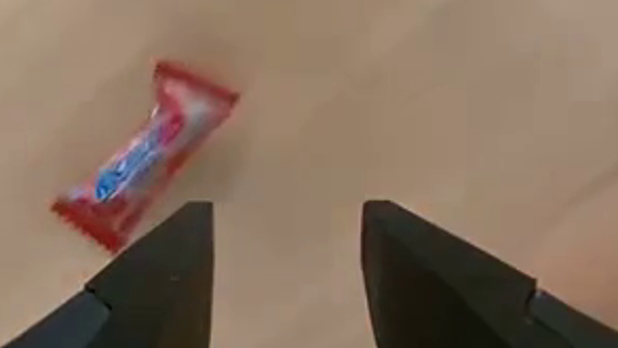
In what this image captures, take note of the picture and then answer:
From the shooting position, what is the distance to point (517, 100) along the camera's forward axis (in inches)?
7.84

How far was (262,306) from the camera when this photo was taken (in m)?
0.209

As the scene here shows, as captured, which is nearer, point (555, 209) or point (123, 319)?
point (123, 319)

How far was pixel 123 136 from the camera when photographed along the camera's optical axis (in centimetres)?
20.0

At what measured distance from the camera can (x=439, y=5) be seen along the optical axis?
0.194 metres

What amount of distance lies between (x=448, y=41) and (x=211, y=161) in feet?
0.250

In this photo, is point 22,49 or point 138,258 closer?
point 138,258

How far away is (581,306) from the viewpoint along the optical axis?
0.209m

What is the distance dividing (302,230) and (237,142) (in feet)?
0.107

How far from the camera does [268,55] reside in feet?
0.645

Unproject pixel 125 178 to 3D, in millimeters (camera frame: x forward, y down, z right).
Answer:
(196, 1, -54)

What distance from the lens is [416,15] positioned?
0.640ft

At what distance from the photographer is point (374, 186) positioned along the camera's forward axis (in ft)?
0.667

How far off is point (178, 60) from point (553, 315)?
0.480 ft

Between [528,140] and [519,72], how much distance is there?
0.063ft

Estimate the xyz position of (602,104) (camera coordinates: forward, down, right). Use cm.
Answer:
(20.0, -2.0, 8.1)

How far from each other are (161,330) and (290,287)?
0.475ft

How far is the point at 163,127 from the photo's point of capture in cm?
19.5

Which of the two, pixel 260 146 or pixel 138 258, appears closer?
pixel 138 258

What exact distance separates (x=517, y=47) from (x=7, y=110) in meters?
0.151

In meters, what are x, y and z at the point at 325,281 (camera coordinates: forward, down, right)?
(0.208, 0.032, 0.004)
